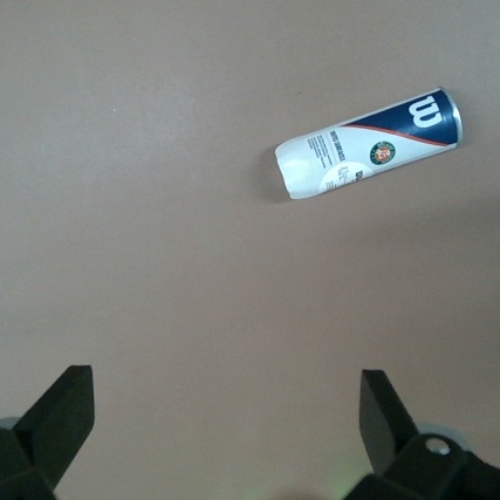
With respect to the gripper tips, the lateral displacement of the can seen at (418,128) is 194 mm to the right.
From the viewpoint of this photo, the can is 516 mm away.
To line the gripper up with the can in its own frame, it must move 140 mm up.
